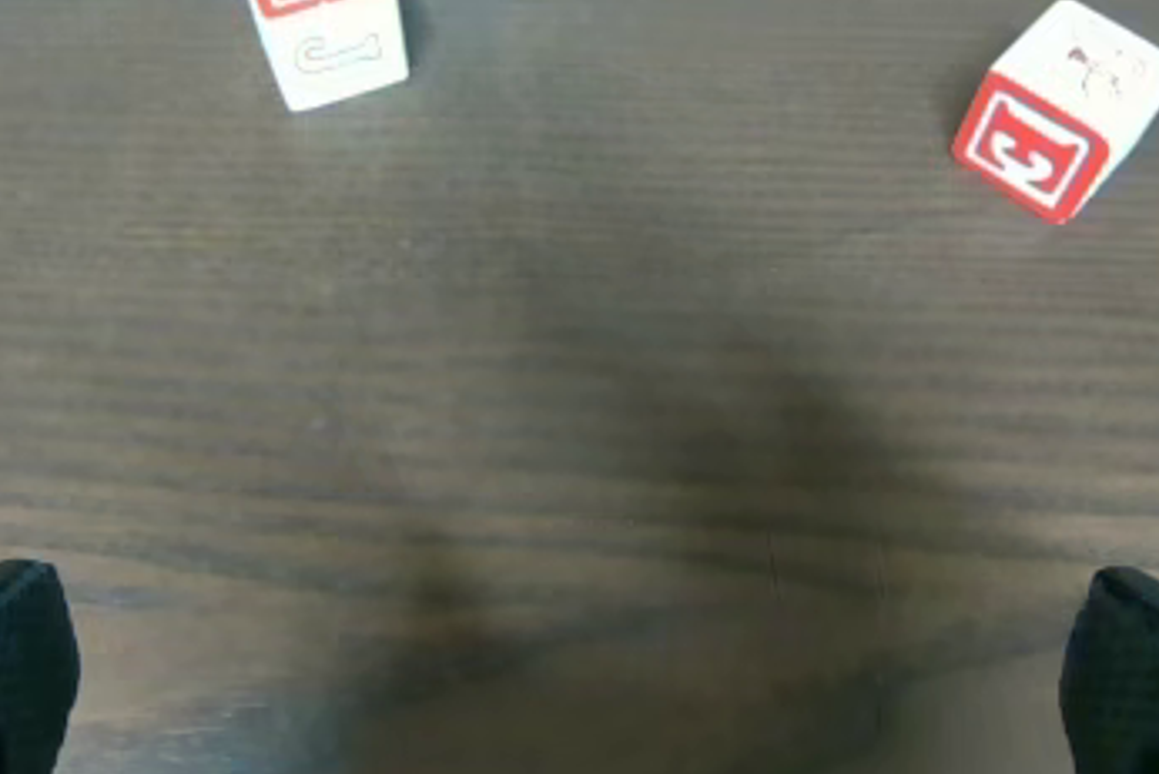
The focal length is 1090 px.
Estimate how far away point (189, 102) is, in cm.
25.5
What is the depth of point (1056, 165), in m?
0.227
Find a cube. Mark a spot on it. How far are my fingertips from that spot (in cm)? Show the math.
Where the fingertips would meet: pixel (550, 625), depth ~ 9.5 cm
Cube: pixel (1076, 88), depth ~ 22.1 cm
Ahead = object depth - fingertip depth = 22.1 - 9.5 = 12.6 cm
Right of the fingertips ~ 10.6 cm
Down from the fingertips ~ -6.5 cm
Straight-line distance = sqrt(ahead**2 + right**2 + down**2) = sqrt(12.6**2 + 10.6**2 + (-6.5)**2) = 17.7 cm
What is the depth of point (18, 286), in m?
0.227
